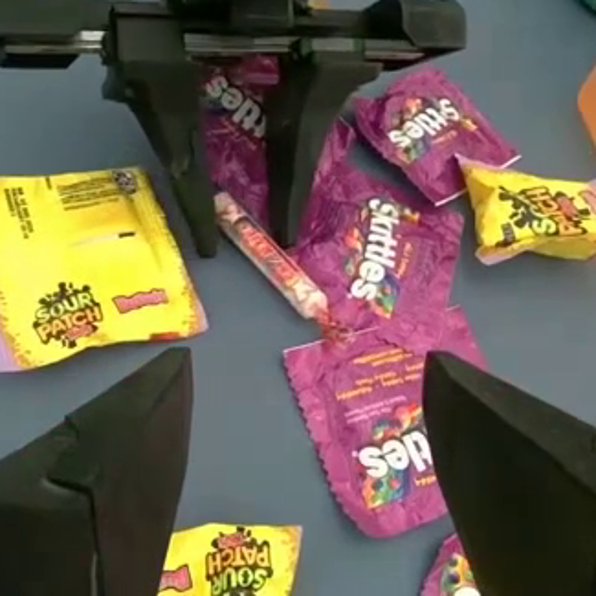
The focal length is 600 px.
Quick one: tapping the magenta packet at pixel [354, 376] to move it farther from the yellow packet at pixel [85, 285]. right or left side, as seen in the image? -> left
If the yellow packet at pixel [85, 285] were moved to the opposite side of the gripper, would it then be to the right of the gripper from the camera's view? -> yes
